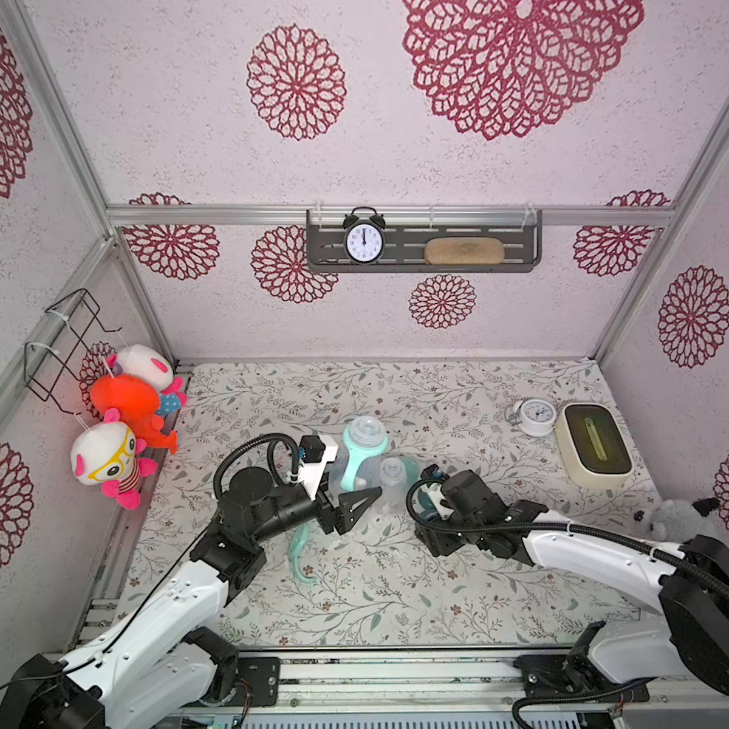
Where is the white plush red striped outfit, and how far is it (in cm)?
(108, 451), 82.2 cm
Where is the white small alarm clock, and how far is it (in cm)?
(537, 416), 107.0 cm
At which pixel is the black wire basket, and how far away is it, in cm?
(65, 322), 79.3 cm
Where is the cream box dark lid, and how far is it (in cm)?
(593, 448), 98.7 cm
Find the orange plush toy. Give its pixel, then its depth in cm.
(135, 401), 92.7 cm
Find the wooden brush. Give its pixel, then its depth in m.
(438, 251), 0.922 m
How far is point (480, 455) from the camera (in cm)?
104.9
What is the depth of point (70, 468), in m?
0.803
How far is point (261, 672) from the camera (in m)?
0.761
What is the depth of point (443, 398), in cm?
116.2
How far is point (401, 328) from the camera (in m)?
1.211
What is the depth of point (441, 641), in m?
0.800
